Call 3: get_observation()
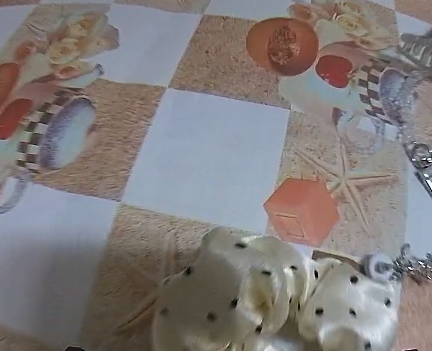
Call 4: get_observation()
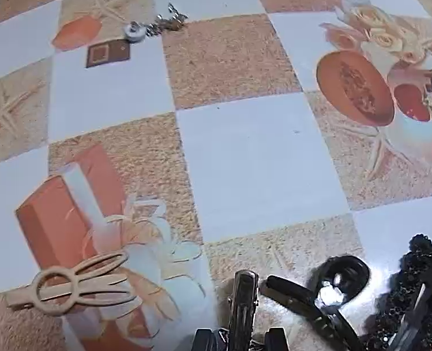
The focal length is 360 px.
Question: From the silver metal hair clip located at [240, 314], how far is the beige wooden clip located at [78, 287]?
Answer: 0.067 metres

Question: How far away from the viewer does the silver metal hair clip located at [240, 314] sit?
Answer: 0.121 metres

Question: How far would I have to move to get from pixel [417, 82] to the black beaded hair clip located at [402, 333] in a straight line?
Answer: 0.144 metres

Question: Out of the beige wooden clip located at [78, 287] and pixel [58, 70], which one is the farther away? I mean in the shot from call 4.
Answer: pixel [58, 70]

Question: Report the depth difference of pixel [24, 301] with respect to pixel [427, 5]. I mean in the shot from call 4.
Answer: -0.095 metres

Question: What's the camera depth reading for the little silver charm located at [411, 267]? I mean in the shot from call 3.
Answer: 0.137 metres

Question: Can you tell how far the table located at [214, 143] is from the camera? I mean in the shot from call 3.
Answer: 0.164 metres

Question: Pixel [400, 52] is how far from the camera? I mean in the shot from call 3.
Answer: 0.196 metres

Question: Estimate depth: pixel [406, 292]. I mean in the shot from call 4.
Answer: 0.123 metres

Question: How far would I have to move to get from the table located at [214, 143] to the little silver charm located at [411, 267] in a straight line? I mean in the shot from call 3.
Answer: 0.106 metres

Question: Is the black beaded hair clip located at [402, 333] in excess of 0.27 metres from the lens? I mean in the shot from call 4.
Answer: no

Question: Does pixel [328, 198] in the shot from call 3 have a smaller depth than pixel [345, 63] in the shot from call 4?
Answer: yes

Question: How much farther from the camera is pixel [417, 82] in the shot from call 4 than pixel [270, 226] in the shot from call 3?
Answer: 0.037 metres

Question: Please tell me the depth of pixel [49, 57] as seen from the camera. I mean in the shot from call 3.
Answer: 0.194 metres

